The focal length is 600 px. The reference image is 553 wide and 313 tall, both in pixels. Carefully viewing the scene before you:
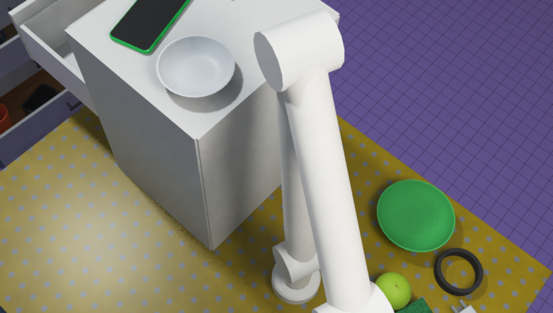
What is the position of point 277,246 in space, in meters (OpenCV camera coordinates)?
(0.002, 0.155, 1.035)

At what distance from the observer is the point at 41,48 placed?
1124 mm

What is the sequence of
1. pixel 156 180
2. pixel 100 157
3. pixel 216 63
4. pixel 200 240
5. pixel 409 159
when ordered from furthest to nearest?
1. pixel 409 159
2. pixel 100 157
3. pixel 200 240
4. pixel 156 180
5. pixel 216 63

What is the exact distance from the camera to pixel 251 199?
118.6 cm

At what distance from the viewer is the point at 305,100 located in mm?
659

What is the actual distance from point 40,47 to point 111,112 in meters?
0.224

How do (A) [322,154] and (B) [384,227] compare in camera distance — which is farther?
(B) [384,227]

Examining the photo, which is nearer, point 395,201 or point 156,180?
point 156,180

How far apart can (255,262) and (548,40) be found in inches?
79.45

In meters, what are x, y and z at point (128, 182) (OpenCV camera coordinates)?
(-0.313, 0.056, 1.270)

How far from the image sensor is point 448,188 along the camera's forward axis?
7.382 feet

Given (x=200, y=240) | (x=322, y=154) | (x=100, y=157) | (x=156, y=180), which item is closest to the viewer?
(x=322, y=154)

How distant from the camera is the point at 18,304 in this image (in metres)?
1.136

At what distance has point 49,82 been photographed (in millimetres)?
2227

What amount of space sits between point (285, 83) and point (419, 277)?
69.1 centimetres

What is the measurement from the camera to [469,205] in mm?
2219

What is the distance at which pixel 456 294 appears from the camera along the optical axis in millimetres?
1175

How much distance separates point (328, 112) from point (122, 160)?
65.9cm

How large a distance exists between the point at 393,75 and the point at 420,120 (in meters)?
0.238

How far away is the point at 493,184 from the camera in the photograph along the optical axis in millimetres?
2267

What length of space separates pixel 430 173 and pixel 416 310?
3.984ft

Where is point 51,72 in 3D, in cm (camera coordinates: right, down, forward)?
(-44.7, -16.8, 119.1)
